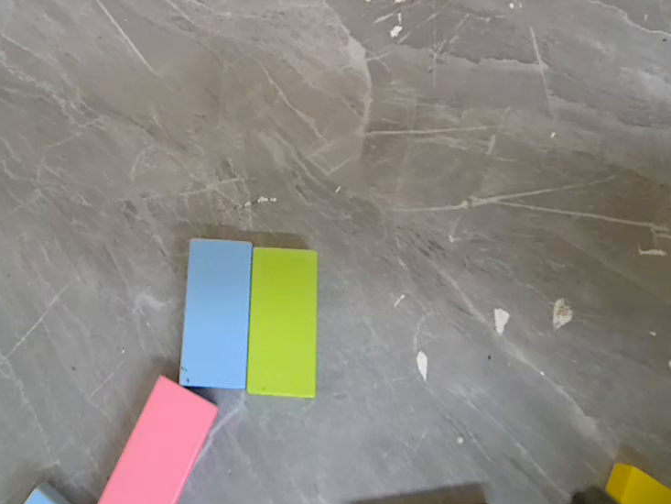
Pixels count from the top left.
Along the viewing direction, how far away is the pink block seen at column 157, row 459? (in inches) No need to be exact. 10 inches
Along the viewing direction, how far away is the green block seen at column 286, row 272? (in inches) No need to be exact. 11 inches
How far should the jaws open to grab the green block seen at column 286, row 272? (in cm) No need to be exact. 3 centimeters
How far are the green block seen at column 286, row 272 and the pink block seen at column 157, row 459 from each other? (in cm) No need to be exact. 9 centimeters
